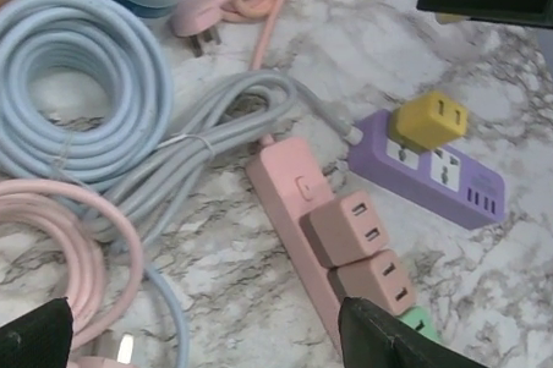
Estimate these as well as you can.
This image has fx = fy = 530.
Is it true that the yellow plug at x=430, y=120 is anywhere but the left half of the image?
Yes
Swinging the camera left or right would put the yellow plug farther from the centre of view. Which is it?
Left
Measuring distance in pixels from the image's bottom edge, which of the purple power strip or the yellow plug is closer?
The purple power strip
